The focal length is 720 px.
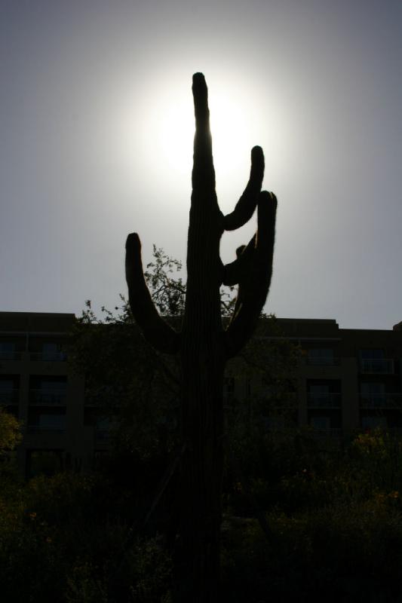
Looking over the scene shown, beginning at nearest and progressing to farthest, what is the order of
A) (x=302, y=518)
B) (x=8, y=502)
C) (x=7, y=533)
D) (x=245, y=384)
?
(x=7, y=533) → (x=302, y=518) → (x=8, y=502) → (x=245, y=384)

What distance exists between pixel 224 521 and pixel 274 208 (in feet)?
22.0

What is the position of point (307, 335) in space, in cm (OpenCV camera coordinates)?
(764, 247, 5194)

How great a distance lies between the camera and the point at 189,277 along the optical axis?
39.7 ft

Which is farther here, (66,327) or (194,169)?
(66,327)

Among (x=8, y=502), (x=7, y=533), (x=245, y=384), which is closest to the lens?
(x=7, y=533)

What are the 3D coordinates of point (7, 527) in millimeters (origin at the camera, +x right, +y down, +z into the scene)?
(-3214, 3745, 11984)

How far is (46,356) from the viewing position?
50.7 metres

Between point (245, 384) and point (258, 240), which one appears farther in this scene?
point (245, 384)

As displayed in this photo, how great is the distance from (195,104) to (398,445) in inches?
452

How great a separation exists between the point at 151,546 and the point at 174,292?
14572mm

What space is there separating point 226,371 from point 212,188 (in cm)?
1429

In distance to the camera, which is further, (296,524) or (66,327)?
(66,327)

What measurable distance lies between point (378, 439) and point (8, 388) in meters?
34.3

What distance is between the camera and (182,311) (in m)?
24.5

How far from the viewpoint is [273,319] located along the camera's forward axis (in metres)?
26.0

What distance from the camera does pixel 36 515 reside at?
14453 millimetres

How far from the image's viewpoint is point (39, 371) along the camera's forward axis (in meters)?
49.0

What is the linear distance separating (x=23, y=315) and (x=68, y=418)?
885 cm

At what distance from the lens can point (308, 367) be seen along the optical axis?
50.7 m

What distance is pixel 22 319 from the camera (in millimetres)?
51750

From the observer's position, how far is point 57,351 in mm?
50812

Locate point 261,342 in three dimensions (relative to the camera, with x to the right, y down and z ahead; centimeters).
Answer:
(210, 143, 2517)
